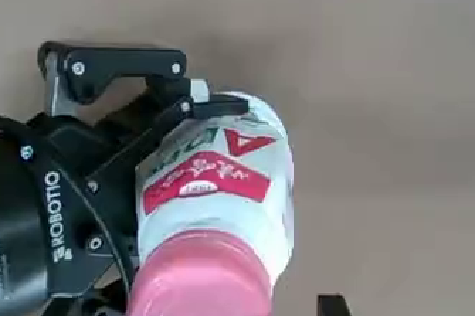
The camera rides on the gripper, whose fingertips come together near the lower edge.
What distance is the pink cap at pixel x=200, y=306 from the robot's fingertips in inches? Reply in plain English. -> Something like 0.3 in.
